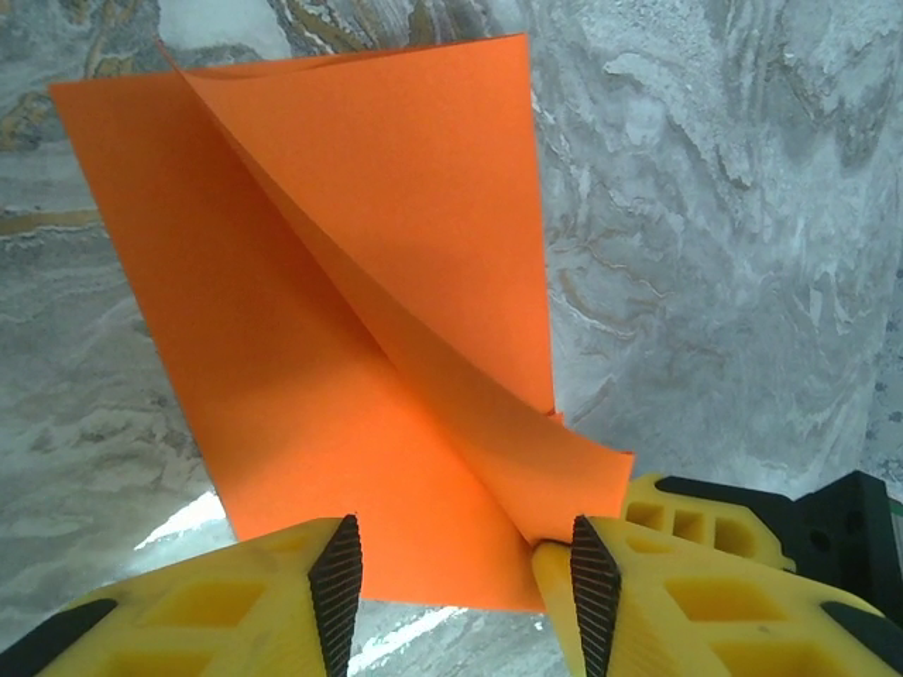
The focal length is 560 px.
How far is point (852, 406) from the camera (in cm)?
47.0
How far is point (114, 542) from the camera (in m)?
0.09
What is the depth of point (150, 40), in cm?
8.4
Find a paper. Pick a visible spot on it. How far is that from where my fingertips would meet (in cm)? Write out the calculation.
Where the fingertips would meet: at (466, 547), depth ≈ 9.3 cm
Paper: at (325, 219), depth ≈ 10.7 cm
Ahead = object depth - fingertip depth = 10.7 - 9.3 = 1.4 cm
Right of the fingertips ≈ -2.7 cm
Down from the fingertips ≈ -5.8 cm
Distance = √(ahead² + right² + down²) = √(1.4² + (-2.7)² + (-5.8)²) = 6.5 cm
